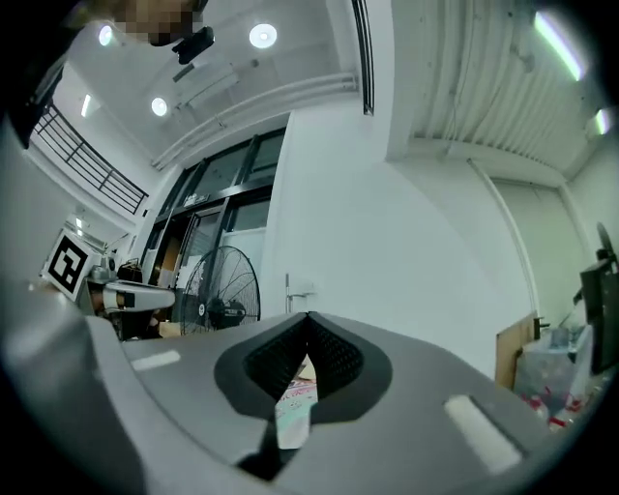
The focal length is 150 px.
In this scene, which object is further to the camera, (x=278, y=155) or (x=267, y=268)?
(x=278, y=155)

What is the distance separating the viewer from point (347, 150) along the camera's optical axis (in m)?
1.406

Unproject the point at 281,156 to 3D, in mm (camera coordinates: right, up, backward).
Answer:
(-329, 1074, -1630)

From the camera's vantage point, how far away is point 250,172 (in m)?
2.333

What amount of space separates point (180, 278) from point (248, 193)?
1.539 metres

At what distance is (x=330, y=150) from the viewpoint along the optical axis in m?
1.468

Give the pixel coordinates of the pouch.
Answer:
(292, 401)

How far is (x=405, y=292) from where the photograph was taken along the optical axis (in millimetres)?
777

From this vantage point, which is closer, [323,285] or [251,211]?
[323,285]

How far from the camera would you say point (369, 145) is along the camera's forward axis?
4.511 ft

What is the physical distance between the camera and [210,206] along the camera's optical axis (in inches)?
79.81

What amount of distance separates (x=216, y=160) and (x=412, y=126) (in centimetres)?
395.7

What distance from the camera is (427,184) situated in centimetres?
102.9

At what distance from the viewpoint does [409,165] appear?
3.767 feet

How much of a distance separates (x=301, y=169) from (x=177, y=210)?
8.533ft

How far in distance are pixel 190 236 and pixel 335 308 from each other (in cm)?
232.9

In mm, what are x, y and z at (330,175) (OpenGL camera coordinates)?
(204, 641, -1300)

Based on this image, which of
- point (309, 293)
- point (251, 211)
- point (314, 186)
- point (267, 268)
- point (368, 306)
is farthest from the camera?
point (251, 211)
